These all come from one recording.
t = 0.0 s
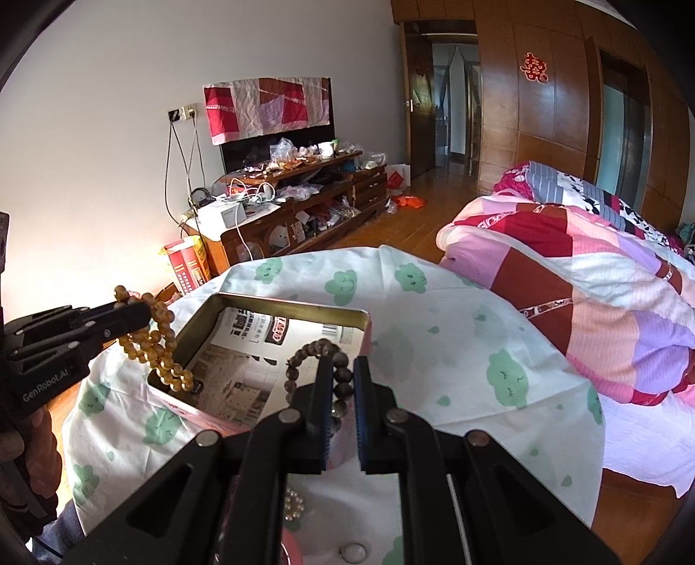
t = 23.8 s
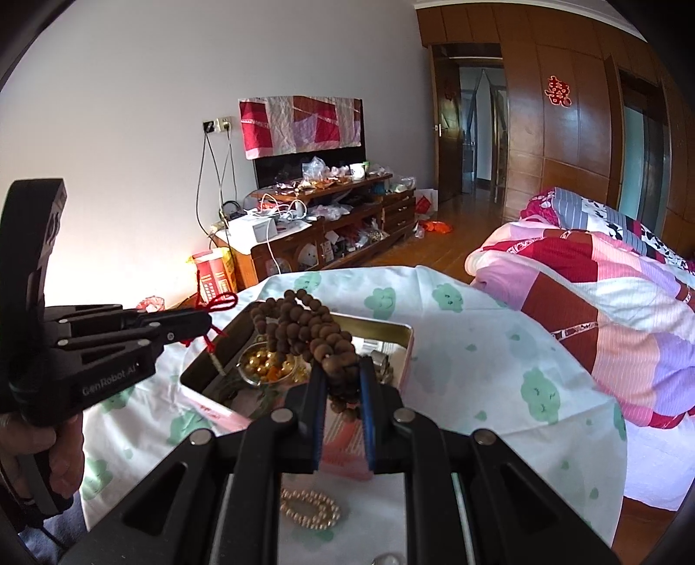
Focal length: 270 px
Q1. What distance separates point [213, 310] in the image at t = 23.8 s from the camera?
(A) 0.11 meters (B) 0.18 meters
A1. (B) 0.18 meters

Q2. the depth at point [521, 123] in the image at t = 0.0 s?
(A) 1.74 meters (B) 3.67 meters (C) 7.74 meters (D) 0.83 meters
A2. (A) 1.74 meters

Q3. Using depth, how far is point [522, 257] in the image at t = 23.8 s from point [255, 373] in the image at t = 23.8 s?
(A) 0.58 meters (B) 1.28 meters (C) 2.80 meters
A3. (A) 0.58 meters

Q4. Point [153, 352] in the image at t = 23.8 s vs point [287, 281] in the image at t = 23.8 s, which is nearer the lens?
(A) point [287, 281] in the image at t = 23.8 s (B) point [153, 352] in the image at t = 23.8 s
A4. (B) point [153, 352] in the image at t = 23.8 s

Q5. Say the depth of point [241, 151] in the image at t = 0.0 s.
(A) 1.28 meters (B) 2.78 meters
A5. (A) 1.28 meters

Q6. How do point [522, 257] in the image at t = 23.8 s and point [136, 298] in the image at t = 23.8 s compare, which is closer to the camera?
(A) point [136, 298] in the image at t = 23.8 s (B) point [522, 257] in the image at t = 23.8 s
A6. (B) point [522, 257] in the image at t = 23.8 s

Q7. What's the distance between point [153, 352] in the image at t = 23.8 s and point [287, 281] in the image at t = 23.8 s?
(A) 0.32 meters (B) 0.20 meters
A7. (A) 0.32 meters

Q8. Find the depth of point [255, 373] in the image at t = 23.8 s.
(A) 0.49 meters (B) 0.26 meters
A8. (B) 0.26 meters

